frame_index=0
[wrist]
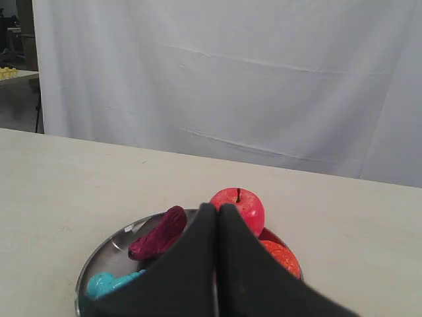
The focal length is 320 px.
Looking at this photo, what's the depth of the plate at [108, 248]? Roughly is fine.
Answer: 436 millimetres
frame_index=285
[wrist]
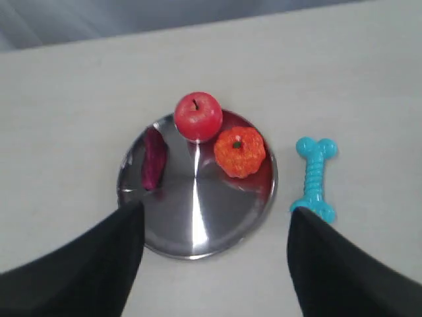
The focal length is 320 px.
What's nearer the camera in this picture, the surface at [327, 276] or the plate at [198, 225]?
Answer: the surface at [327, 276]
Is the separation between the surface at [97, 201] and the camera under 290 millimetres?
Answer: no
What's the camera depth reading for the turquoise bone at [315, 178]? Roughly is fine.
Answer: 480 millimetres
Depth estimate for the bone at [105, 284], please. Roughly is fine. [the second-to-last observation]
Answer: 356 millimetres
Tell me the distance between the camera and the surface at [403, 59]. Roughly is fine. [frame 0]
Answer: 871 millimetres
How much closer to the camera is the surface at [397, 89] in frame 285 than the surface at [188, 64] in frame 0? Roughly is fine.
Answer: 521 millimetres
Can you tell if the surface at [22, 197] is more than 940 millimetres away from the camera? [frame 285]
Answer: no
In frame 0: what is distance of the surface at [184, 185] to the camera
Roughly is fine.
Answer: 625 millimetres
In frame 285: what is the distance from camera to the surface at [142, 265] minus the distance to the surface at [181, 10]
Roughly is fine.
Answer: -545 millimetres
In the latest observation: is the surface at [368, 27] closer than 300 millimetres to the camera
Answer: no
